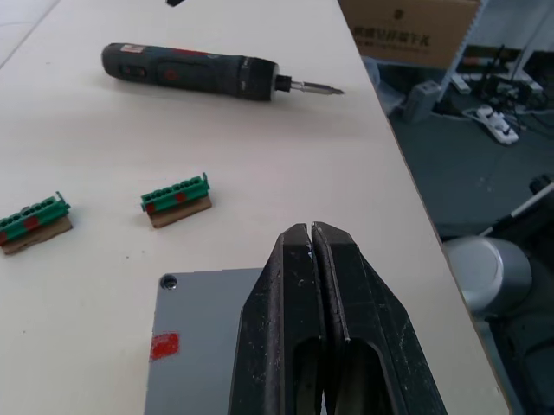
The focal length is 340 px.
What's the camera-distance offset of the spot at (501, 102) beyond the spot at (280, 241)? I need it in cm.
~150.0 cm

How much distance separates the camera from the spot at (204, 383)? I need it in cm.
~12.6 cm

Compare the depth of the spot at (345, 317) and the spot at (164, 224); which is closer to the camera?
the spot at (345, 317)

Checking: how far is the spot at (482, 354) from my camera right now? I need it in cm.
~19.8 cm

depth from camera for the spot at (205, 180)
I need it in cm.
~24.4 cm

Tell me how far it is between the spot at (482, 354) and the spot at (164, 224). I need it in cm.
~21.4 cm

